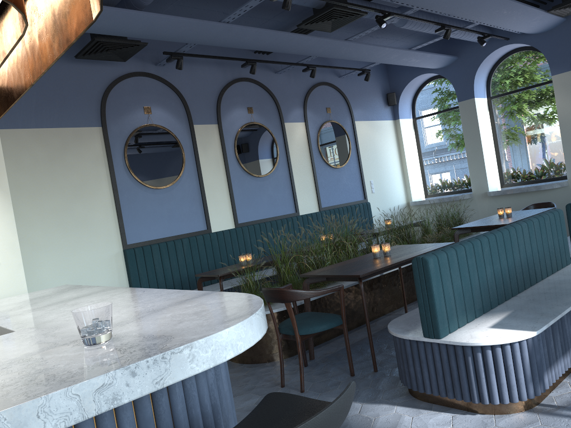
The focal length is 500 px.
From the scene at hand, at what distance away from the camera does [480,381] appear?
2.83 metres

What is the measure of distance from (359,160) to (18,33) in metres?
7.69

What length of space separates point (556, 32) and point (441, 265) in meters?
6.54

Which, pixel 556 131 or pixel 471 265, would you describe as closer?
pixel 471 265

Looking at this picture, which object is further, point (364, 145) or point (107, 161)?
point (364, 145)

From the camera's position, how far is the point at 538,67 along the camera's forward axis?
333 inches

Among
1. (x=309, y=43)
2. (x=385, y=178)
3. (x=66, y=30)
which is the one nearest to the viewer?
(x=66, y=30)

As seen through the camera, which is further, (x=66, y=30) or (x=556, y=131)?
(x=556, y=131)

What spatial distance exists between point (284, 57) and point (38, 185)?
4.46 m

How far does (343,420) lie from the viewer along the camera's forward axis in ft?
3.82

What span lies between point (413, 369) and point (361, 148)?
6583 millimetres

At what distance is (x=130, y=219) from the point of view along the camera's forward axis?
6.21 meters

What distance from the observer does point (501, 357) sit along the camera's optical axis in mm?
2791

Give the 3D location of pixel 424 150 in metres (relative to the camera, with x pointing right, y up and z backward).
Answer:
(2.88, 1.32, -10.27)

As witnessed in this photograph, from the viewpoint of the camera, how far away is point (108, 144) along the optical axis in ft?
20.0

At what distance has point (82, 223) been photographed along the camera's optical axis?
5817 mm

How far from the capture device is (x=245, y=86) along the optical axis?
762cm

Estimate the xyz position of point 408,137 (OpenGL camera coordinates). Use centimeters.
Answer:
(252, 156, -1019)

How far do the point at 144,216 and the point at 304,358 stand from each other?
314cm

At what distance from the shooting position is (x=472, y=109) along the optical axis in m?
8.89

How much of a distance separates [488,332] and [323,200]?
5691 millimetres

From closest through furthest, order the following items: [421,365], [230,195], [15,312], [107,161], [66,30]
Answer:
1. [66,30]
2. [15,312]
3. [421,365]
4. [107,161]
5. [230,195]

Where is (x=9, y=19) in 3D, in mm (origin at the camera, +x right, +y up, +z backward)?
(-1102, 777, -1979)
